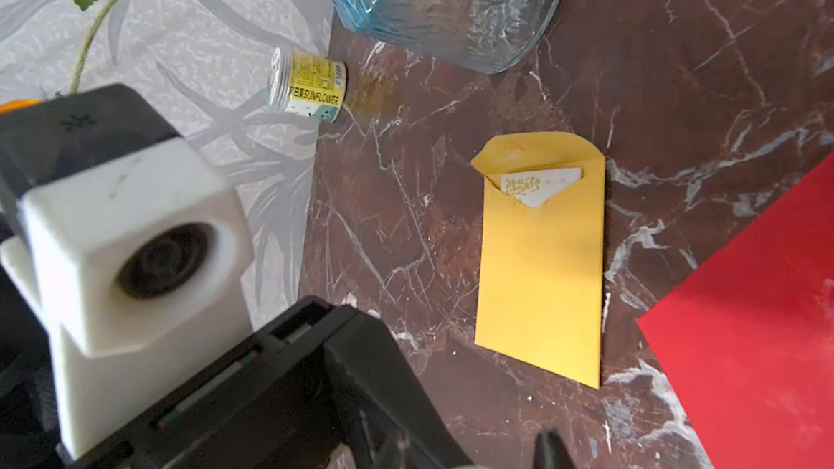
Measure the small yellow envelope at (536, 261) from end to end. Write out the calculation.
True size ≈ 12.7 cm
Edges: (534, 364), (539, 133)
Size in the image = sqrt((539 - 534)^2 + (364 - 133)^2) = 231 px
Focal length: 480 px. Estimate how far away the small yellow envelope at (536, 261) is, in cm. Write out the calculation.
Depth = focal length * true size / size in the image = 480 * 12.7 / 231 = 26.4 cm
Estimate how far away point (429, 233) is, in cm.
41.3
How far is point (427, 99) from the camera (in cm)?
44.9
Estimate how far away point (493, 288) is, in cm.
32.6
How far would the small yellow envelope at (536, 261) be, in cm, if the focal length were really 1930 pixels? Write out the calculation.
Depth = focal length * true size / size in the image = 1930 * 12.7 / 231 = 106.1 cm
